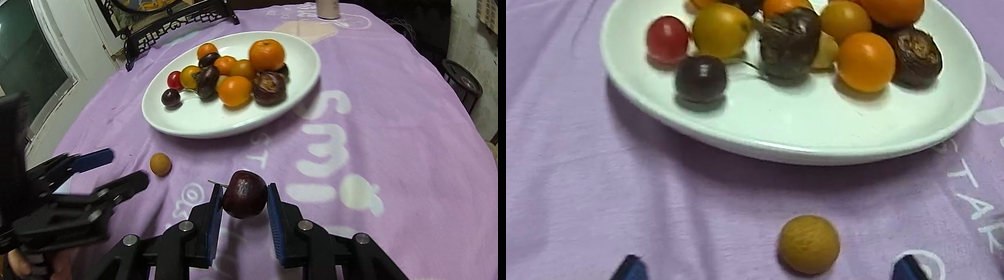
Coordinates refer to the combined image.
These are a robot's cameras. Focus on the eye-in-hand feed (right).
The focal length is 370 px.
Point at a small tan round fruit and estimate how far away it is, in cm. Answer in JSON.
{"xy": [808, 244], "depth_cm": 14.2}
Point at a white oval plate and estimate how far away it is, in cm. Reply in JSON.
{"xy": [798, 133], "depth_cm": 19.5}
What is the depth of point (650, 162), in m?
0.183
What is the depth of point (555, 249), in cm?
14.7
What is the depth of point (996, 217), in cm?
17.3
